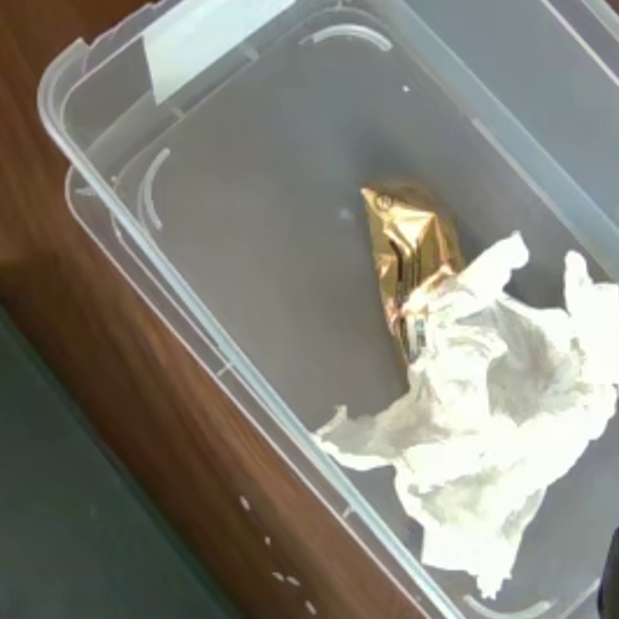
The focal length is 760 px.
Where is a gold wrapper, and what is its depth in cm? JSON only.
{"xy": [413, 233], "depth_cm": 33.3}
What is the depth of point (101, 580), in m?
0.333
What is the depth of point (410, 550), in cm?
34.0
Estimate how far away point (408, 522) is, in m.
0.330
